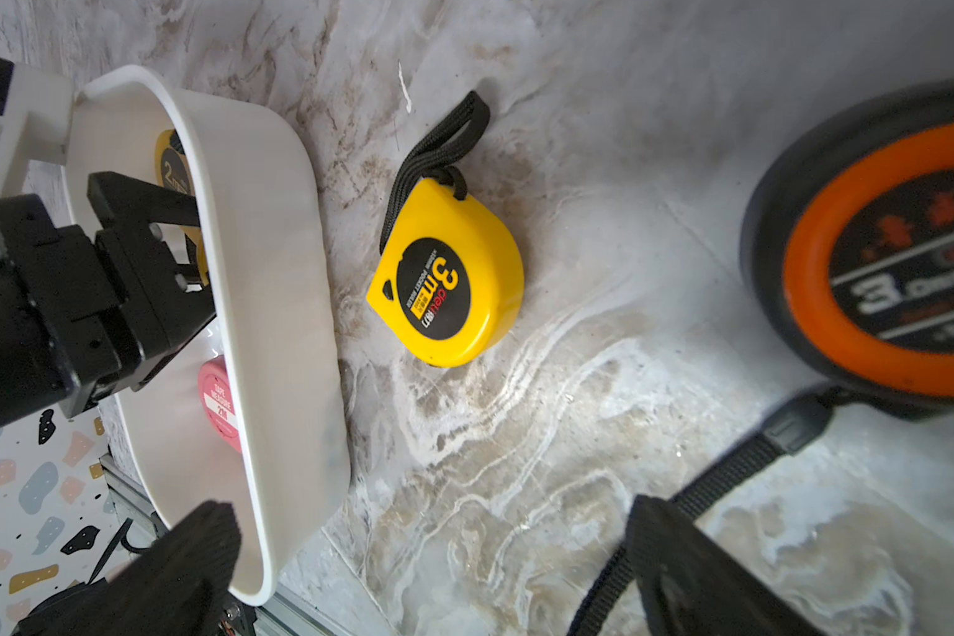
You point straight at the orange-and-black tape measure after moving 7.9 centimeters right and 6.3 centimeters up.
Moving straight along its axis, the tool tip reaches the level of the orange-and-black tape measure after 0.7 centimeters.
